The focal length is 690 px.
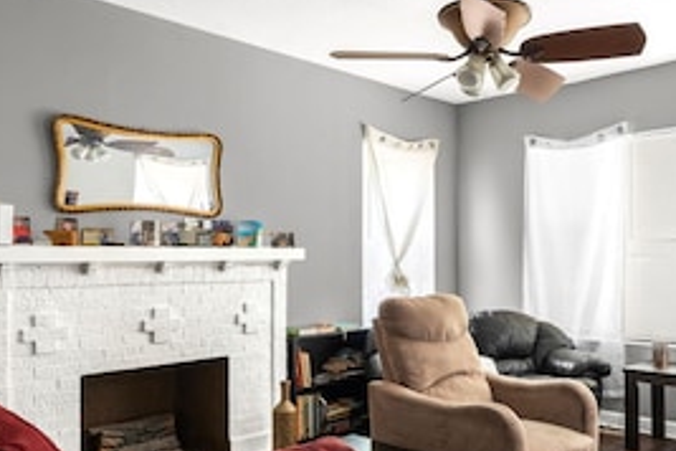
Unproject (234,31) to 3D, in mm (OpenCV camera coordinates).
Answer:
(-582, -1122, 4194)

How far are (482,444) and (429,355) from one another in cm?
76

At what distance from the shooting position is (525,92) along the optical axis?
10.5 feet

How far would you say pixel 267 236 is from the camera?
441 centimetres

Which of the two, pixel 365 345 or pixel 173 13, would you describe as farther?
pixel 365 345

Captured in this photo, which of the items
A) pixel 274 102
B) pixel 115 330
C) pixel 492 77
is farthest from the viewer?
pixel 274 102

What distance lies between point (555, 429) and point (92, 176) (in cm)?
263

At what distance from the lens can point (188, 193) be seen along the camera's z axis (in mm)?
4053

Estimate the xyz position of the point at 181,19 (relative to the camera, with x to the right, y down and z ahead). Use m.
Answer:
(-0.85, -1.13, 4.01)

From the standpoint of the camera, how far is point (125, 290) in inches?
141

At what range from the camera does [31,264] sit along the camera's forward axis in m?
3.26

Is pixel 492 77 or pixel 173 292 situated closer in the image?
pixel 492 77

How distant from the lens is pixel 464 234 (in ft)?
18.9

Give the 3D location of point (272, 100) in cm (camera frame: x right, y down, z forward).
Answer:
(-40, -79, 454)

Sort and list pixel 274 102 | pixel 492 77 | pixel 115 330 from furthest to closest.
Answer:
1. pixel 274 102
2. pixel 115 330
3. pixel 492 77

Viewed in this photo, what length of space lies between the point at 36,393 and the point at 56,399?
3.7 inches

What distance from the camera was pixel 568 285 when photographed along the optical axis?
16.3 feet

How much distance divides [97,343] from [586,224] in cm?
336

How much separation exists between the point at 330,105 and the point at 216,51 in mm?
918

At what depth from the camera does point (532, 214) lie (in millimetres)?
5201

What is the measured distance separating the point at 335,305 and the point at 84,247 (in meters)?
1.88

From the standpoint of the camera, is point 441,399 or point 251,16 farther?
point 251,16

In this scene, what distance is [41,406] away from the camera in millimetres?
3268
